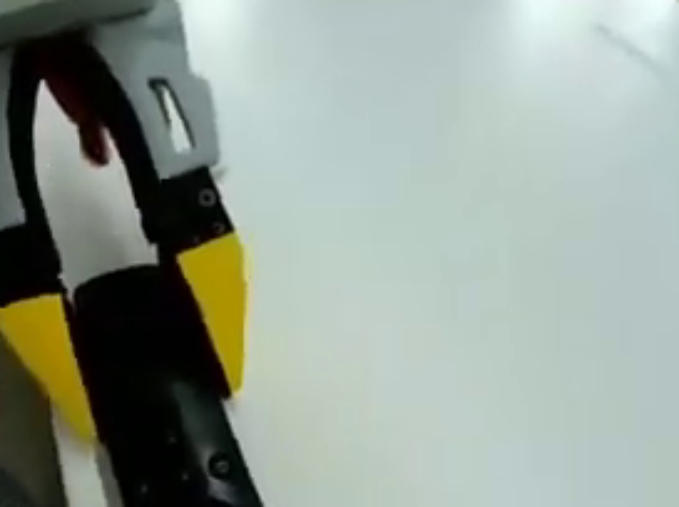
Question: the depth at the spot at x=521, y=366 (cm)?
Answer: It's roughly 18.8 centimetres from the lens.

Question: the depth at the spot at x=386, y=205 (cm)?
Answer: It's roughly 24.1 centimetres from the lens.

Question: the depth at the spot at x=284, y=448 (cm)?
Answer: It's roughly 15.6 centimetres from the lens.

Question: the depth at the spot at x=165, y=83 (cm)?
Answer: It's roughly 14.1 centimetres from the lens.

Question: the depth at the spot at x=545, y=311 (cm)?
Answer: It's roughly 20.8 centimetres from the lens.

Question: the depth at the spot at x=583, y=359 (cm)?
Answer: It's roughly 19.4 centimetres from the lens.

